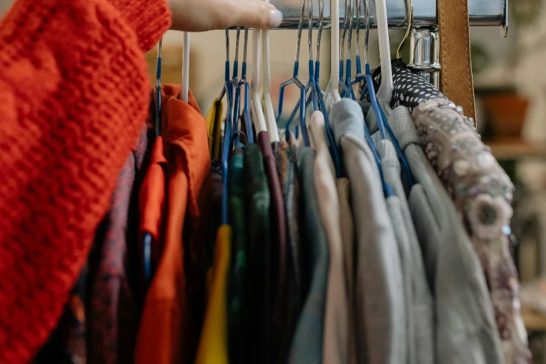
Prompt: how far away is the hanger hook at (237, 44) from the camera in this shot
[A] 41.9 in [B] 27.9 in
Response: [B]

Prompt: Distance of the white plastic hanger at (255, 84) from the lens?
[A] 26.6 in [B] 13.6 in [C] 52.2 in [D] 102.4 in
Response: [A]

